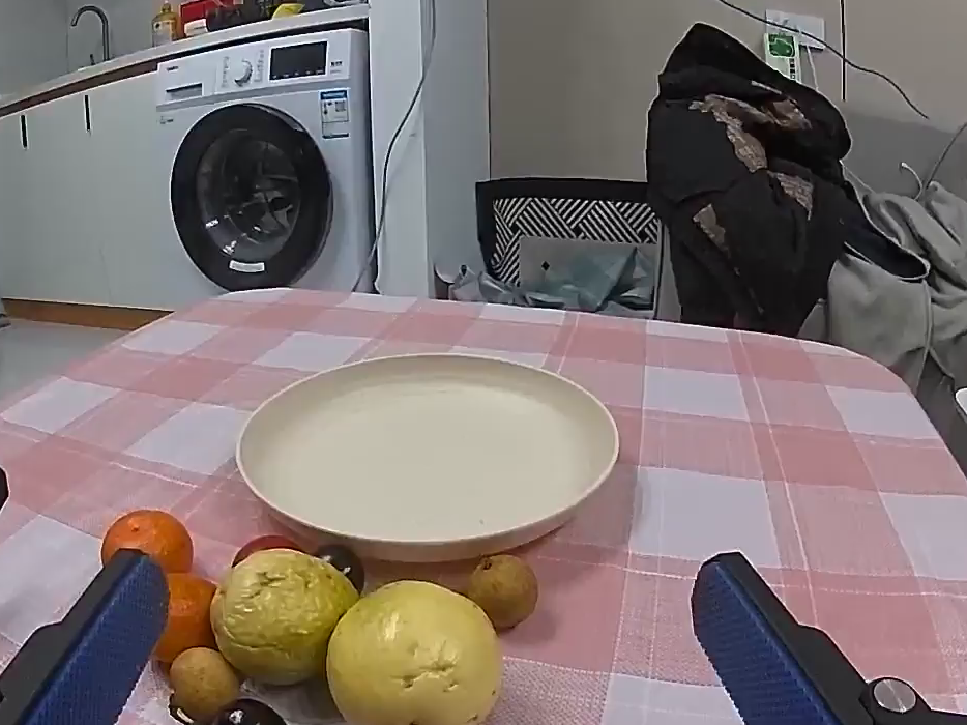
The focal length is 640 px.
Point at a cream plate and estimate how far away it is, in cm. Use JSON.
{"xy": [398, 456], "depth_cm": 34.7}
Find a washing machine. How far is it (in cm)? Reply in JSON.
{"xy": [259, 100], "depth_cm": 136.4}
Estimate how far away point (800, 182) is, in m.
0.93
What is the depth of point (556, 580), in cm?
25.5
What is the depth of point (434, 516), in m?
0.30
